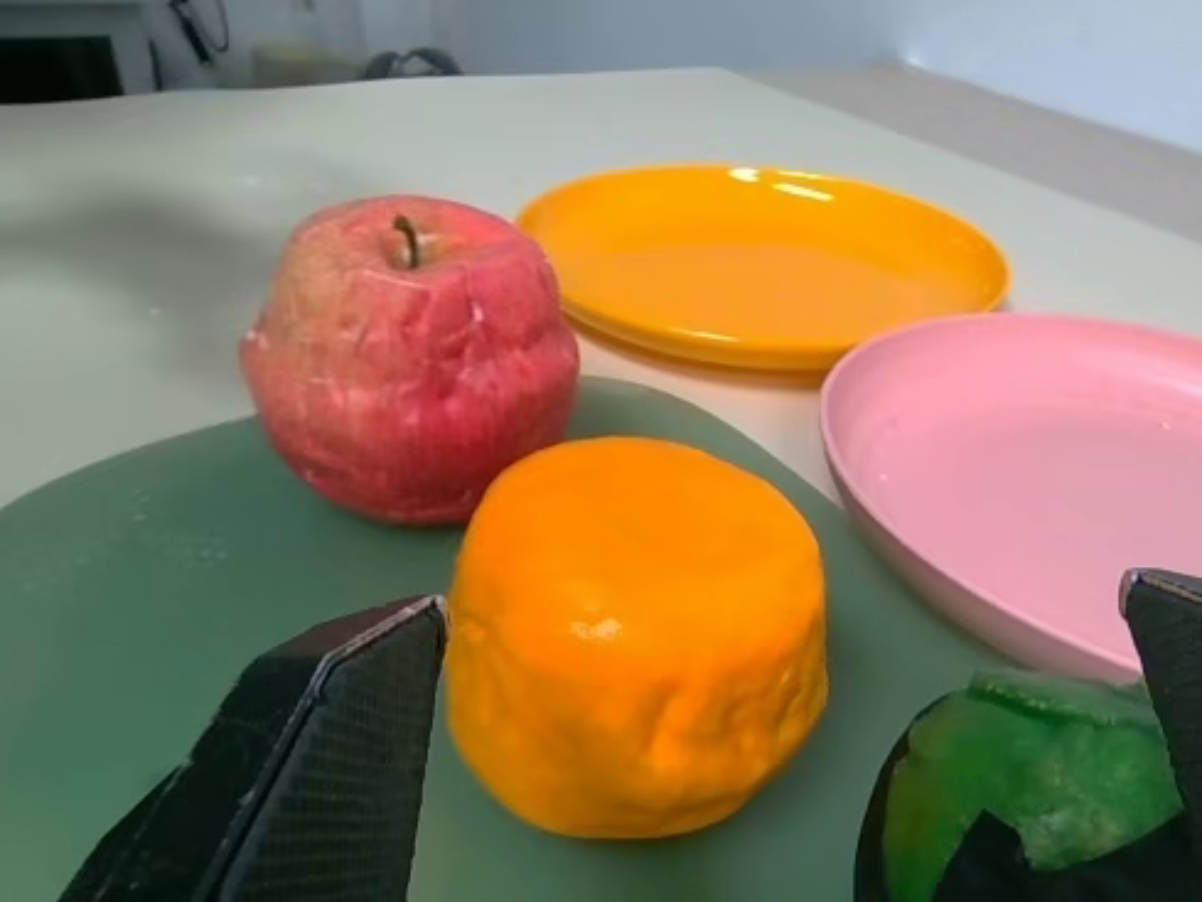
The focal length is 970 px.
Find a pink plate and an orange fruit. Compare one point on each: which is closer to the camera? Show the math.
Pink plate: at (1021, 458), depth: about 29.1 cm
Orange fruit: at (637, 664), depth: about 14.7 cm
Compare the depths: 14.7 < 29.1
Answer: orange fruit
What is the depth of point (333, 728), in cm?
7.3
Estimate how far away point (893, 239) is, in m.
0.44
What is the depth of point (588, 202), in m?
0.45
